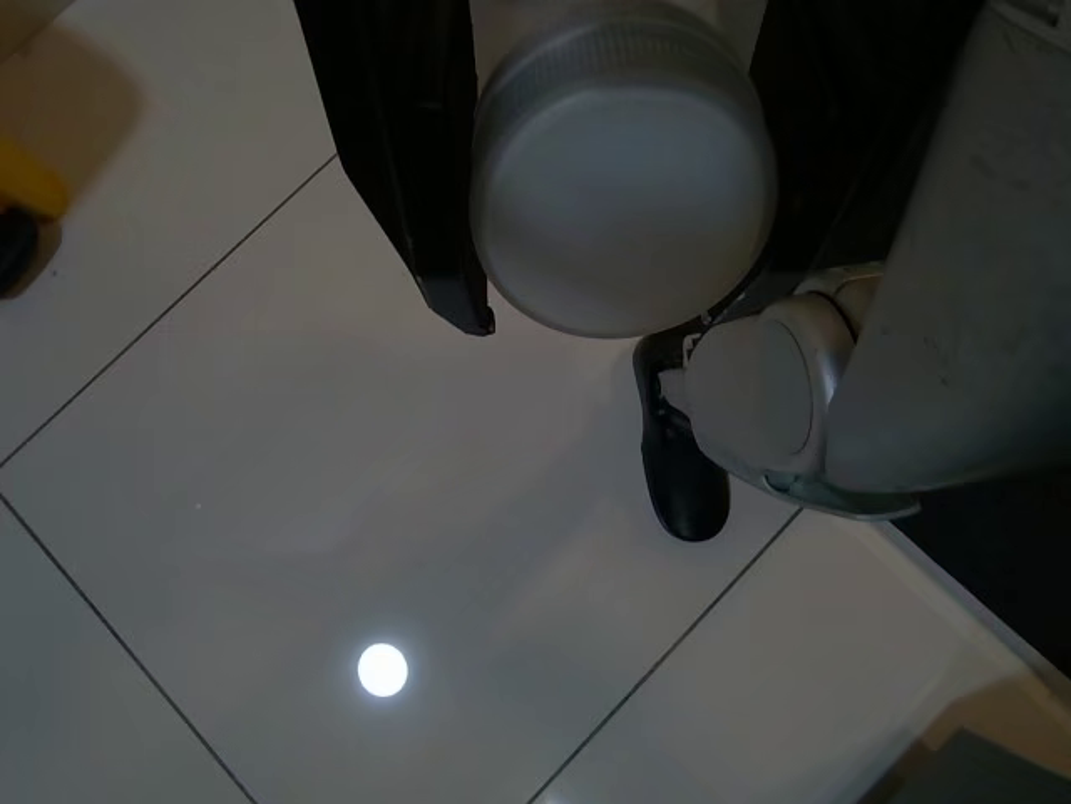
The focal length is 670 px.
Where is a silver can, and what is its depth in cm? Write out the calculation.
Location: (621, 185)
Opposite edges: (472, 169), (775, 169)
Size in pixels = 775 - 472 = 303 px
Real size ≈ 3.4 cm
Distance = focal length * real size / size in pixels = 670 * 3.4 / 303 = 7.5 cm
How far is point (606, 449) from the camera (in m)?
0.575
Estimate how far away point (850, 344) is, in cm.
24.4
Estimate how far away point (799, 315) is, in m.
0.256
